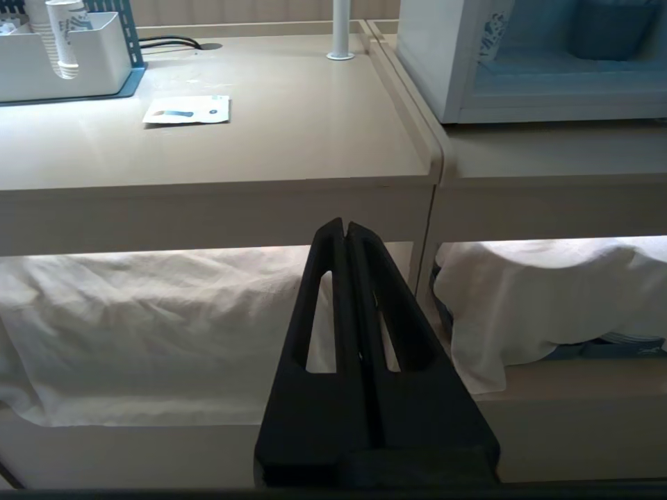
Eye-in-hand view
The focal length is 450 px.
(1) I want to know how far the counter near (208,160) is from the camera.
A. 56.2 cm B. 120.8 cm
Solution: A. 56.2 cm
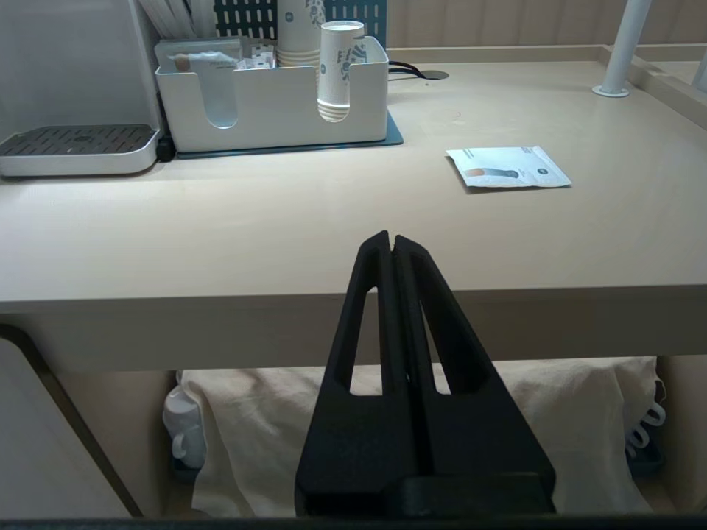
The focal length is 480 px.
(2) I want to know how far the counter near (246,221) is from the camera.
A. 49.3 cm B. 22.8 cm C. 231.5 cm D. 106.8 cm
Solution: A. 49.3 cm
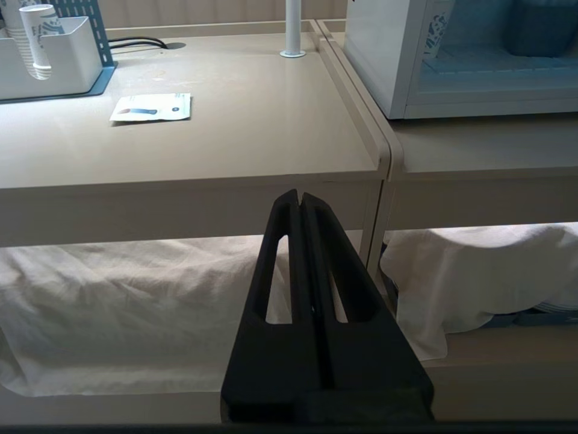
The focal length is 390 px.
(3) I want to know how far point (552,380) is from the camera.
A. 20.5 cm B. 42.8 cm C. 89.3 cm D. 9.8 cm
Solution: C. 89.3 cm
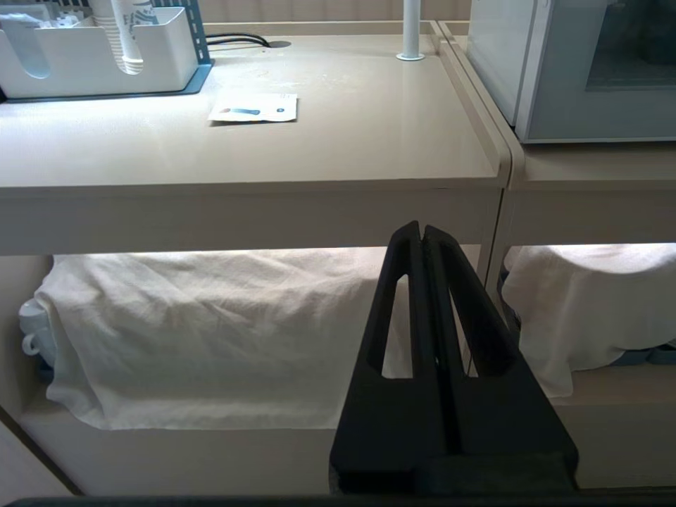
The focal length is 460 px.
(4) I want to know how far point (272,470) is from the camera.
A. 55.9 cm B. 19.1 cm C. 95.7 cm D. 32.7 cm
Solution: C. 95.7 cm
